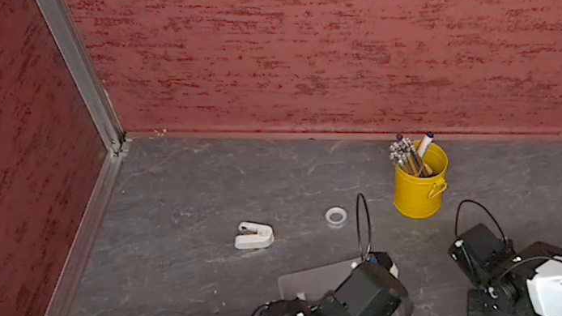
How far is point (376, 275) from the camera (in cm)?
62.8
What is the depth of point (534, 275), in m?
0.647
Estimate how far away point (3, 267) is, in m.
0.902
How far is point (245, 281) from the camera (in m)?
1.022
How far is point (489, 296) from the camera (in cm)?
68.6
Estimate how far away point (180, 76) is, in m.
1.153
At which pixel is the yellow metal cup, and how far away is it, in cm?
(416, 195), 106.0 cm
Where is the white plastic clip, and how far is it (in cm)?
(250, 236), 105.4 cm
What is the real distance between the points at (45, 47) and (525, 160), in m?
0.921
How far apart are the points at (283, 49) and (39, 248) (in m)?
0.553
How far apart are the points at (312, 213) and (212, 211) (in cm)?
19.1
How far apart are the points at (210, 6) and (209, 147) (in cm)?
30.8
